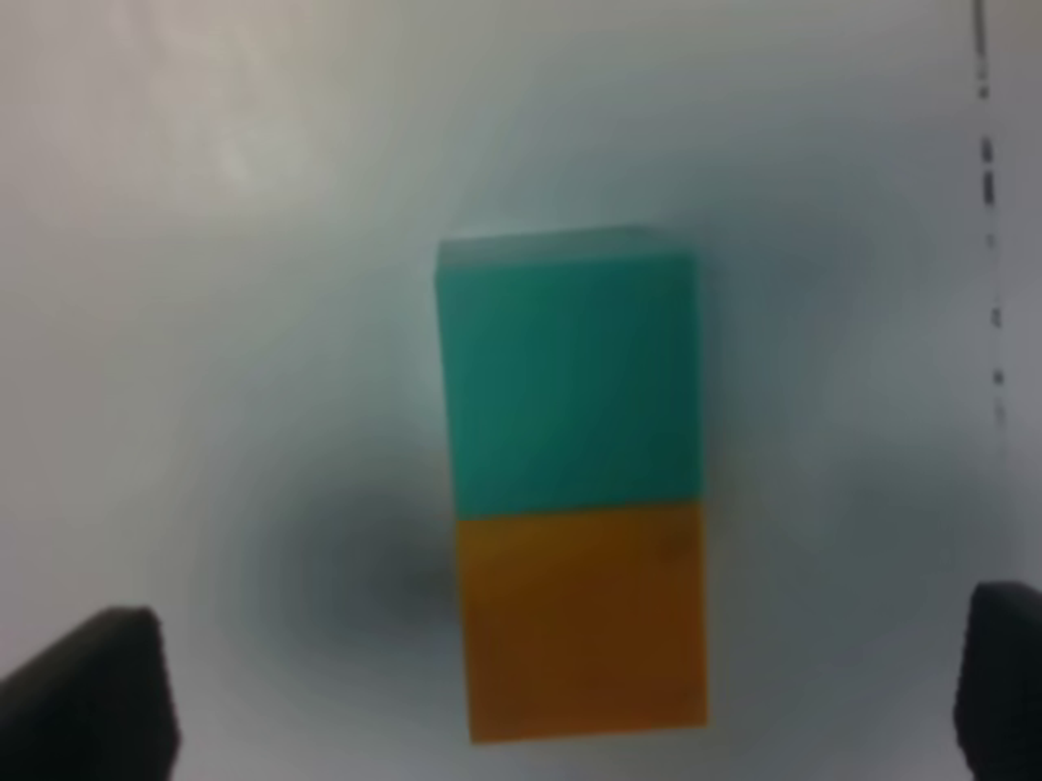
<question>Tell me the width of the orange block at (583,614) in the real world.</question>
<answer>41 mm</answer>
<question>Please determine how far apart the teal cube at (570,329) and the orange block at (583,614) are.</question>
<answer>49 mm</answer>
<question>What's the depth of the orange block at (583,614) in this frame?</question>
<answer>165 mm</answer>
